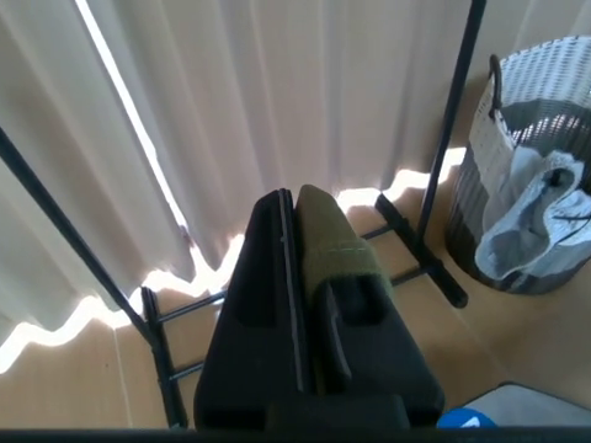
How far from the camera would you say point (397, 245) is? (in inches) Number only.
46.4

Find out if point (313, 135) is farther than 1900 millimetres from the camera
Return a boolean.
False

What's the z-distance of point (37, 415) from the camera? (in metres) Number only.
0.955

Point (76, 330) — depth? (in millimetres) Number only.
1079

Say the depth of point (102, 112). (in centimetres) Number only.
72.1

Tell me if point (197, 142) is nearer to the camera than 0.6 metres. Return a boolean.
False

